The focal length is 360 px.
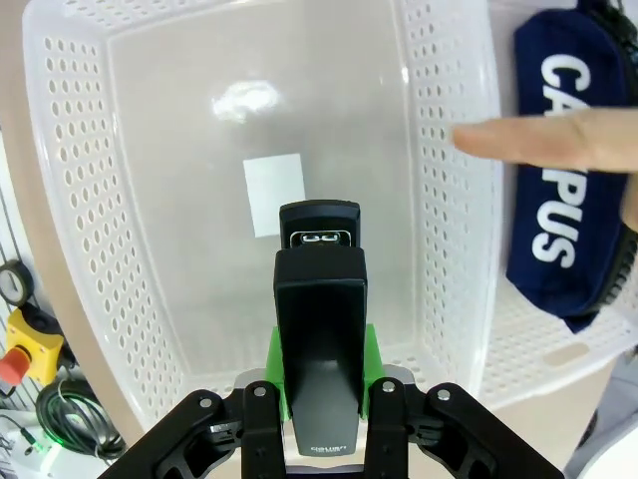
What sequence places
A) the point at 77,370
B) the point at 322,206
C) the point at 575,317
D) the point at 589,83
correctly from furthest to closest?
1. the point at 77,370
2. the point at 575,317
3. the point at 589,83
4. the point at 322,206

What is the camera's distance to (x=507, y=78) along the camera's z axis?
212 mm

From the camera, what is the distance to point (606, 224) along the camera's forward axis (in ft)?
0.574

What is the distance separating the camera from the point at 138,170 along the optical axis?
20.7cm

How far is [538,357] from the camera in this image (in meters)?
0.245

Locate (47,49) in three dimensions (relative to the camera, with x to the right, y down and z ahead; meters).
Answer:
(-0.132, -0.095, 0.120)

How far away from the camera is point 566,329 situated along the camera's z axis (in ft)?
0.875

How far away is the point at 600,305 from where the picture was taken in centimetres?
18.8

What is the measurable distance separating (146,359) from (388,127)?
0.696 feet

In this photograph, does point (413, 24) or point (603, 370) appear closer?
point (413, 24)

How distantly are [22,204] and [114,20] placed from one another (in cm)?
14.9

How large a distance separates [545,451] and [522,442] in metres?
0.489

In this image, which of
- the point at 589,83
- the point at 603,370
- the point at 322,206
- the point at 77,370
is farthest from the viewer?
the point at 77,370

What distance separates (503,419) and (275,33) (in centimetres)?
42.3

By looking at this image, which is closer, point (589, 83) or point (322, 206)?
point (322, 206)

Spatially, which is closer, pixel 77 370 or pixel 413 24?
pixel 413 24

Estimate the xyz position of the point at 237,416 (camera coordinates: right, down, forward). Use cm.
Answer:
(-2.4, 5.0, 9.6)

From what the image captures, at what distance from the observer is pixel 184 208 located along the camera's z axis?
22.0 centimetres

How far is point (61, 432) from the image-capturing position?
406mm

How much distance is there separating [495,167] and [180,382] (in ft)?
0.831

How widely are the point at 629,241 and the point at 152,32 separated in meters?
0.318

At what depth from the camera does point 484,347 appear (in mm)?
196

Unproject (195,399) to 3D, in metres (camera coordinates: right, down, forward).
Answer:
(-0.036, 0.045, 0.096)
